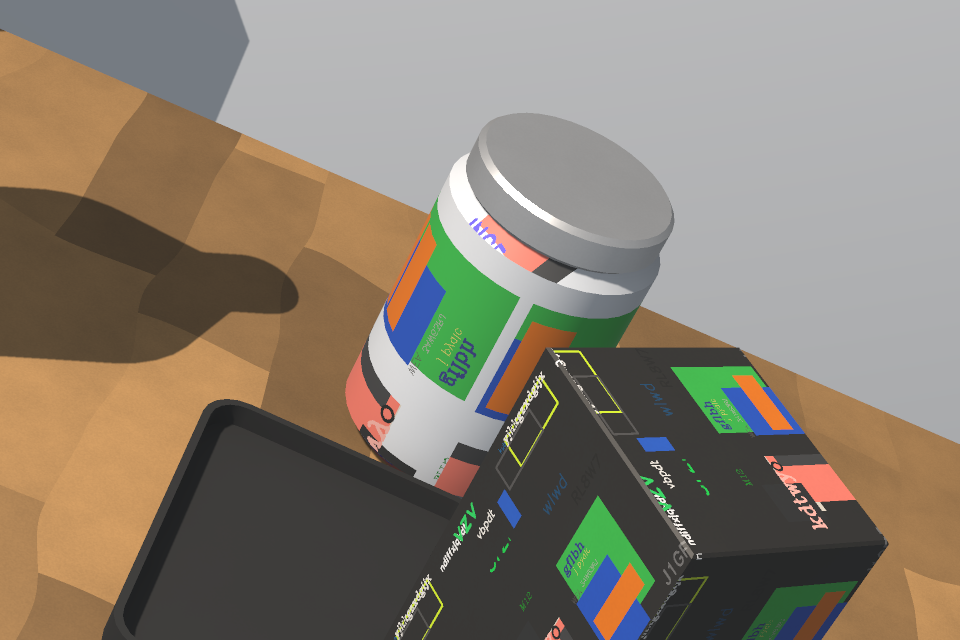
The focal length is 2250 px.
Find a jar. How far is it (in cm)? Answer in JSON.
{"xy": [505, 289], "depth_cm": 76.5}
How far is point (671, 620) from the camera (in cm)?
53.7
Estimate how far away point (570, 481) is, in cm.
55.8
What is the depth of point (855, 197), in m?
1.026
